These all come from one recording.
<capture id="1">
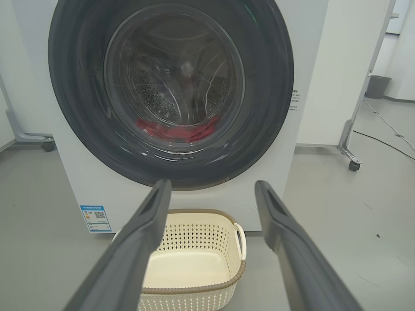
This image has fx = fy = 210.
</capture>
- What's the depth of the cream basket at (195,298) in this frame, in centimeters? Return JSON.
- {"value_cm": 36.9}
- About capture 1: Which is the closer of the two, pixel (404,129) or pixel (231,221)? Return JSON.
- {"value": "pixel (231,221)"}
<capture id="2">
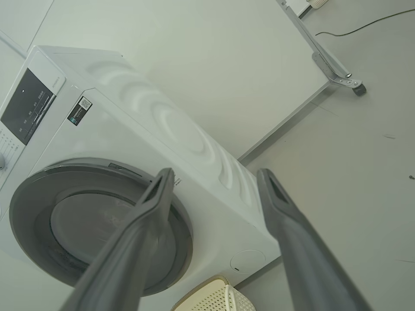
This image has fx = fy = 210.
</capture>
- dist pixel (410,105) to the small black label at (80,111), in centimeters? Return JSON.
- {"value_cm": 84.7}
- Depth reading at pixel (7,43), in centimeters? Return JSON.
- {"value_cm": 76.3}
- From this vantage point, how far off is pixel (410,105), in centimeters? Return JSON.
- {"value_cm": 59.1}
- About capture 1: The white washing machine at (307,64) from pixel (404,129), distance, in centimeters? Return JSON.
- {"value_cm": 168.6}
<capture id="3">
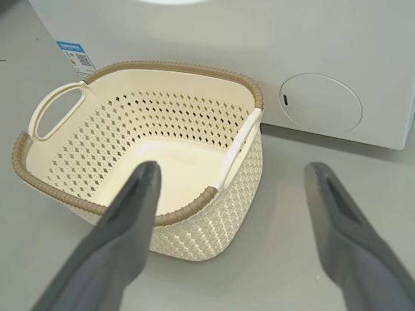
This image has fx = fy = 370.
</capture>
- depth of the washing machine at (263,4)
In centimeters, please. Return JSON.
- {"value_cm": 35.2}
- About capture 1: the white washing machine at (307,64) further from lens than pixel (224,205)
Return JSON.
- {"value": false}
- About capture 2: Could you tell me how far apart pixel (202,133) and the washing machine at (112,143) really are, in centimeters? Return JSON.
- {"value_cm": 38.0}
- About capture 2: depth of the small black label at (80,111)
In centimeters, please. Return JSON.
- {"value_cm": 39.7}
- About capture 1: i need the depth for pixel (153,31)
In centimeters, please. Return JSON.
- {"value_cm": 39.6}
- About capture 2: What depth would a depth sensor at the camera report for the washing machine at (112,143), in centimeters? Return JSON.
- {"value_cm": 42.3}
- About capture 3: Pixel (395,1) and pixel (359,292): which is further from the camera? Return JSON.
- {"value": "pixel (395,1)"}
